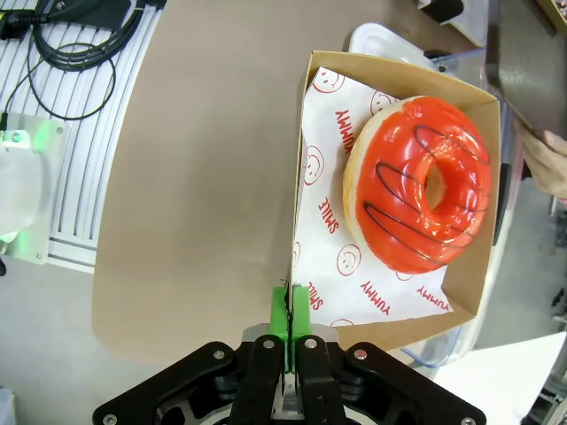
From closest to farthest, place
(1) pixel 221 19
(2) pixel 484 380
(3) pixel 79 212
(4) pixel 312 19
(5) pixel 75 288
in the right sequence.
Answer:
(1) pixel 221 19 < (4) pixel 312 19 < (3) pixel 79 212 < (2) pixel 484 380 < (5) pixel 75 288

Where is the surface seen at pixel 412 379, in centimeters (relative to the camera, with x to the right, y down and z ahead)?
(3.9, 4.8, 8.4)

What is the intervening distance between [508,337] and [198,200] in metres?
3.252

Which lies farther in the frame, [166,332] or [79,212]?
[79,212]

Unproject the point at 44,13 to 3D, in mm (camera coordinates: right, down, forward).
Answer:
(-402, -346, 344)

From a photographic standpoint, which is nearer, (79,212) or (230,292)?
(230,292)

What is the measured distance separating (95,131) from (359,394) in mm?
520

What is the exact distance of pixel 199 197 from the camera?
0.383m

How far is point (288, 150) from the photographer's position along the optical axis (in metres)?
0.411

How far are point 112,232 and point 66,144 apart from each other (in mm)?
212

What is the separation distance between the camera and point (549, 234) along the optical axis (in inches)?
94.38

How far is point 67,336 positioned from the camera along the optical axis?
3.350 feet

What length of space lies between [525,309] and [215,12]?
3.451 metres

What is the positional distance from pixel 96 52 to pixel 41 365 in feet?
4.244

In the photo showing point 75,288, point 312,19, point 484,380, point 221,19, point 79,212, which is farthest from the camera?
point 75,288

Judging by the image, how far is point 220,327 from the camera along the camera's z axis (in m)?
0.419

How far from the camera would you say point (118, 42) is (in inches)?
16.52

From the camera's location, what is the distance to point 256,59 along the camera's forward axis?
0.375m

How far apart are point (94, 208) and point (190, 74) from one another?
0.903ft

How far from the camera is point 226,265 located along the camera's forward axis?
0.408 metres

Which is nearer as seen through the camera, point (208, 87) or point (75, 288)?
point (208, 87)

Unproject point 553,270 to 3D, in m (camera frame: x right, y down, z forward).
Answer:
(2.937, 0.556, 2.586)

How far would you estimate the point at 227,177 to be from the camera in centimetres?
39.0
